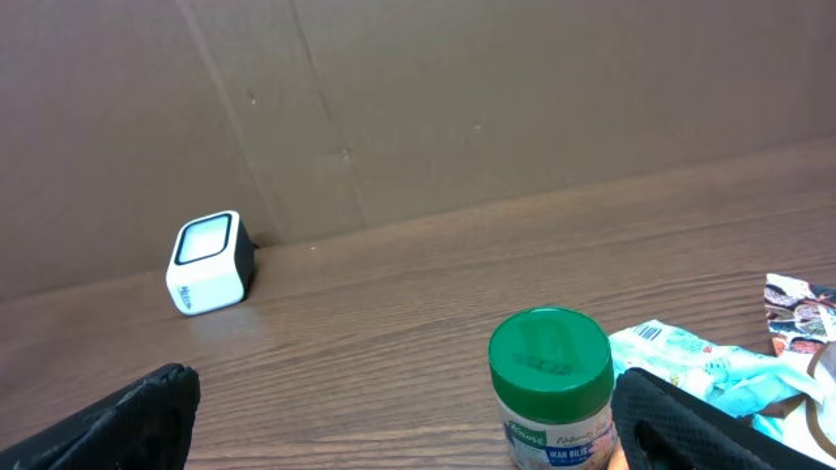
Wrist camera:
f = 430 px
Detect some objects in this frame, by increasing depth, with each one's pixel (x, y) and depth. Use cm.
- jar with green lid: [551, 368], 21.7 cm
- light blue plastic packet: [734, 380], 22.6 cm
- crumpled snack wrapper: [801, 315], 26.3 cm
- white cube device: [210, 266], 52.4 cm

